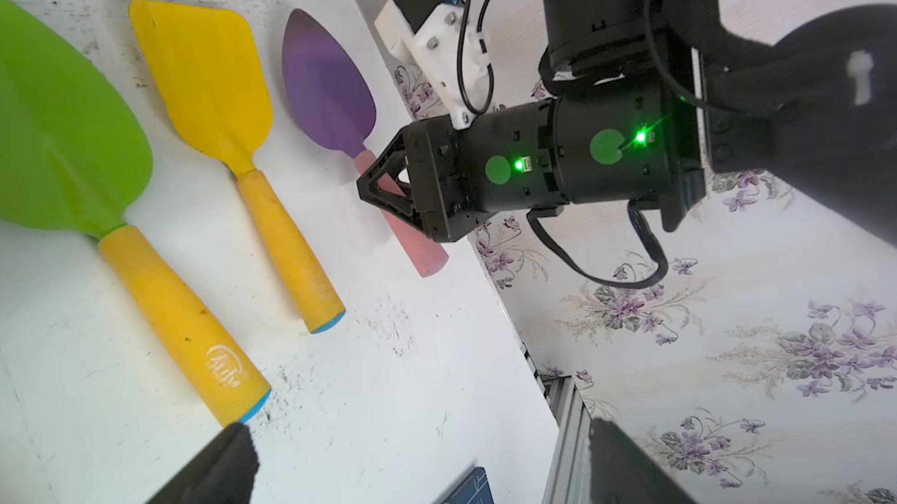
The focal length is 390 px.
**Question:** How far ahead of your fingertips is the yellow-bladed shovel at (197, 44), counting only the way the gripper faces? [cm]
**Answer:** 20.1 cm.

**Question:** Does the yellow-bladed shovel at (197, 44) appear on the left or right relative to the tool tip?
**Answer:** Left.

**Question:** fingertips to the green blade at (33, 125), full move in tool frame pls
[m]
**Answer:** Left: 0.180 m, then up: 0.043 m, then forward: 0.115 m.

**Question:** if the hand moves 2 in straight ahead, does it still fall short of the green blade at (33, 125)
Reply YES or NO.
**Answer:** YES.

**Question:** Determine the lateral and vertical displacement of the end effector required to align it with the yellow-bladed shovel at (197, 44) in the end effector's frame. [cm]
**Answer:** Left: 14.5 cm, then up: 6.8 cm.

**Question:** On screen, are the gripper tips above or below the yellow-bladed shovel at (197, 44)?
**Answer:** Below.

